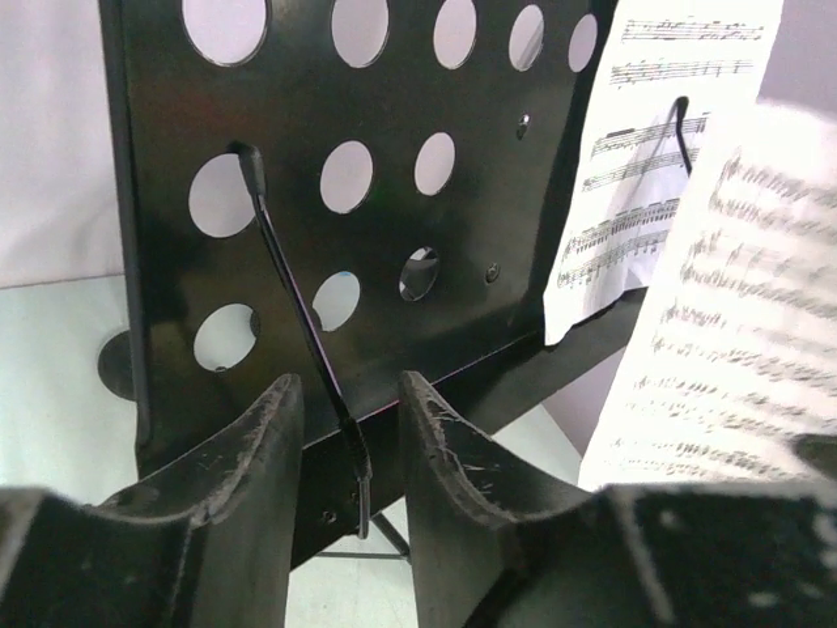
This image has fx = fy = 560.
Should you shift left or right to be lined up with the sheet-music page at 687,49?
right

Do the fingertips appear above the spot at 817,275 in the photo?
no

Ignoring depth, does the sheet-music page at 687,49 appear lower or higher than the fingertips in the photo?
higher

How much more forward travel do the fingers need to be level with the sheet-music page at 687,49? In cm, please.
21.6 cm

